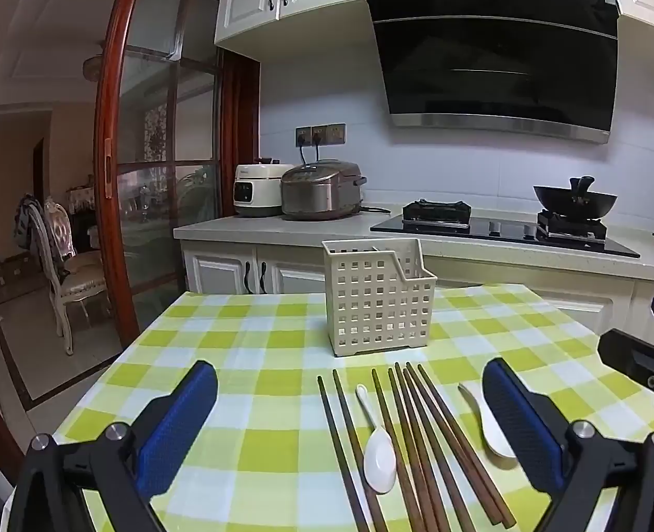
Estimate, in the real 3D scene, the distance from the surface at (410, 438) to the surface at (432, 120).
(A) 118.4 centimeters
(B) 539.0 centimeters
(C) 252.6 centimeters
(A) 118.4 centimeters
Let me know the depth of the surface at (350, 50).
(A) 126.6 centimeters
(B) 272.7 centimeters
(A) 126.6 centimeters
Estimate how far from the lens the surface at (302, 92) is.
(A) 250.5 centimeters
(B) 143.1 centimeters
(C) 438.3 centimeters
(B) 143.1 centimeters
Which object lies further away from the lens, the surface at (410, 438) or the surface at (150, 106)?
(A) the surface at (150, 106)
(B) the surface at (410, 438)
(A) the surface at (150, 106)
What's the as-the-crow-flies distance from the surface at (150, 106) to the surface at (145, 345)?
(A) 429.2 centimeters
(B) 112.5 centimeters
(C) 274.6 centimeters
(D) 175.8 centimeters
(B) 112.5 centimeters
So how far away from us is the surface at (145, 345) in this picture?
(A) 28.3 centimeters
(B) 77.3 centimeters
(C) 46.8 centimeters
(C) 46.8 centimeters
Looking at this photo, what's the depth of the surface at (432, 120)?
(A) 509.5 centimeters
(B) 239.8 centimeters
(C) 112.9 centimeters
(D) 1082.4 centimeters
(C) 112.9 centimeters
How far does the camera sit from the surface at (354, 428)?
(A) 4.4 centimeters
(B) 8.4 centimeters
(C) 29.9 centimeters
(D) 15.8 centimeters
(C) 29.9 centimeters
